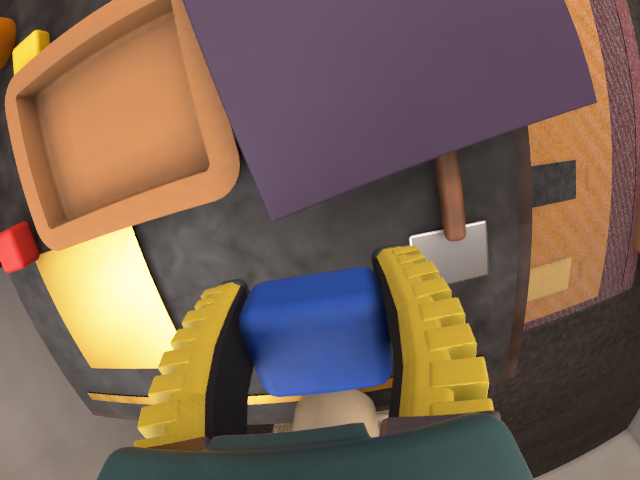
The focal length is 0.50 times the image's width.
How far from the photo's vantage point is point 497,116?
0.611 ft

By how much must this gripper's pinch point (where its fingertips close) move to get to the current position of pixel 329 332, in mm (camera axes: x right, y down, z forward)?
(6, 8, -27)

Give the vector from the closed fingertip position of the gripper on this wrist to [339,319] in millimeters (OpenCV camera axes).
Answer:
(10, 3, -28)

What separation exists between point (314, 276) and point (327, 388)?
4.7 centimetres

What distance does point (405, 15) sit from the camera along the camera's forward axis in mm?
163

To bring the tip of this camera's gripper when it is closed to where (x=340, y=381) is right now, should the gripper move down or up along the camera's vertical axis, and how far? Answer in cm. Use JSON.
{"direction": "down", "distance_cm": 3.2}

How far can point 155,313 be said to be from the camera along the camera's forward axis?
295 mm

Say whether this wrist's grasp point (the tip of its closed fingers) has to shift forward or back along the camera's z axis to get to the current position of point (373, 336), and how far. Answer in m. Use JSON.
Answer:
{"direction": "back", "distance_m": 0.026}

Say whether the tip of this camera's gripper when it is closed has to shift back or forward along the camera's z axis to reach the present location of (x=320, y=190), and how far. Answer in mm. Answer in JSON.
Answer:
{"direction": "forward", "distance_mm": 51}

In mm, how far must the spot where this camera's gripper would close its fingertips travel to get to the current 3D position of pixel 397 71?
143

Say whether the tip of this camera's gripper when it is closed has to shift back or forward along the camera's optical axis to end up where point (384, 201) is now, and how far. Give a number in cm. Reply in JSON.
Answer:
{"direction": "forward", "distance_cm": 11.8}

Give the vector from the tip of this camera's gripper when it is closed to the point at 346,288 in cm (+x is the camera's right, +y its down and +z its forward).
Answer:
(1.3, -0.7, -2.1)

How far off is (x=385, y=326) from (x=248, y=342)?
0.171 ft

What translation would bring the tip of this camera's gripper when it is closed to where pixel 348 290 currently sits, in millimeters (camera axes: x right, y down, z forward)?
(13, -7, -22)

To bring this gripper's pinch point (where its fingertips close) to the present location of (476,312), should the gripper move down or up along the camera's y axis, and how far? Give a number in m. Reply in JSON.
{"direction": "down", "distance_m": 0.049}

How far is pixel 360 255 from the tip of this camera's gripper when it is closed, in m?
0.141

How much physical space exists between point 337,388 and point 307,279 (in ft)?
0.156

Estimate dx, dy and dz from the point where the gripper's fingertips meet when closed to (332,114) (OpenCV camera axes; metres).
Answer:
(0.010, -0.099, 0.039)

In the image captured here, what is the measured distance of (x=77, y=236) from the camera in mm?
236

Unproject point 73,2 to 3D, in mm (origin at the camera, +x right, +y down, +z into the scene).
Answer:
(-249, -240, 187)
